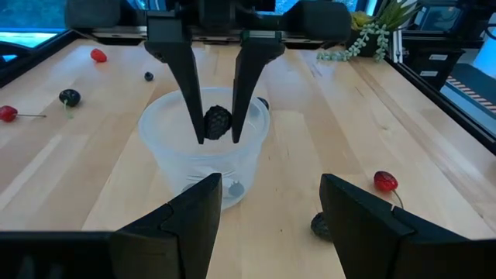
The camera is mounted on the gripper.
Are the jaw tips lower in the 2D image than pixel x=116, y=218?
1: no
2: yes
1: no
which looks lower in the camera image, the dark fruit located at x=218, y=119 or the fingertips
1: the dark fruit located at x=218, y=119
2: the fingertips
2: the fingertips
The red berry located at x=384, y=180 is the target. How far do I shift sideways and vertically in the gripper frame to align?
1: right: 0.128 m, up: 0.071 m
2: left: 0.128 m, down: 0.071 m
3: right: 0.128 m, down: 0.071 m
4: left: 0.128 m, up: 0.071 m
3: right: 0.128 m, down: 0.071 m
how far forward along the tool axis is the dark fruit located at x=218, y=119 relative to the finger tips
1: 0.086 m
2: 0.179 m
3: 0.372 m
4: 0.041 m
1: 0.086 m
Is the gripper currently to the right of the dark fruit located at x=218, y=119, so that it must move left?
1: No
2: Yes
2: Yes
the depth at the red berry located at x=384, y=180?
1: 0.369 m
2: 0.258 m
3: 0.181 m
2: 0.258 m
